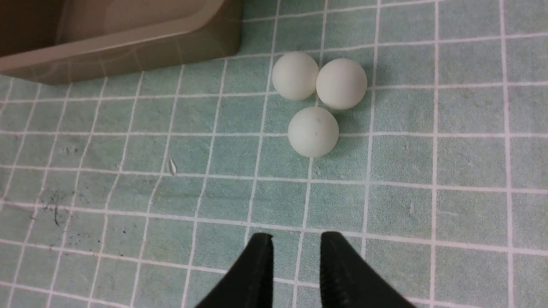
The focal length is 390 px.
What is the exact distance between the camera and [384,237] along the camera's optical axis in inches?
11.47

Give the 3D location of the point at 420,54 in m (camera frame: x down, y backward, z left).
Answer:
(-0.088, -0.324, -0.114)

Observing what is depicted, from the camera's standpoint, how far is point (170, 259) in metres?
0.346

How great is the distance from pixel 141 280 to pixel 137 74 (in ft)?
0.713

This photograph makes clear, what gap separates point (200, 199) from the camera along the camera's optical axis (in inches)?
13.83

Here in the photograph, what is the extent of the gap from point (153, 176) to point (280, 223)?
14.1cm

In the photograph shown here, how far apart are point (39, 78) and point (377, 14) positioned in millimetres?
352

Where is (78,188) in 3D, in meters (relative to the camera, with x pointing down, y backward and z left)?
(0.028, -0.407, 0.212)

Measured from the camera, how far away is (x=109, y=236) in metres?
0.375

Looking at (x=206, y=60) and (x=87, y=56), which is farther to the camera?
(x=206, y=60)

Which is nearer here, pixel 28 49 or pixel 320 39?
pixel 320 39

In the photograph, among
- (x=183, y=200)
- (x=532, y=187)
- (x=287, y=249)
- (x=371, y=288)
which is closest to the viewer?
(x=371, y=288)

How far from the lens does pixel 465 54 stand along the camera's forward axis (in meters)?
0.311

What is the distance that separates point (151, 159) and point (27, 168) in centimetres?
17.0

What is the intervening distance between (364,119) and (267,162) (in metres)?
0.090

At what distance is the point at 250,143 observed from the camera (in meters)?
0.352

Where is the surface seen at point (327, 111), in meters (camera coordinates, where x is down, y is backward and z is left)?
(-0.040, -0.306, -0.035)

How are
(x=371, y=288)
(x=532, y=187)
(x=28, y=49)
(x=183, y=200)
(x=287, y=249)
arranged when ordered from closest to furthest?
1. (x=371, y=288)
2. (x=532, y=187)
3. (x=287, y=249)
4. (x=183, y=200)
5. (x=28, y=49)

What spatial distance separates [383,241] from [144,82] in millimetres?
294

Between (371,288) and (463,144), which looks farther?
(463,144)

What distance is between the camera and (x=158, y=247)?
0.353m

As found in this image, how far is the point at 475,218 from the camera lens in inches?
10.84

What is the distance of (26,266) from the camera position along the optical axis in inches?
15.77
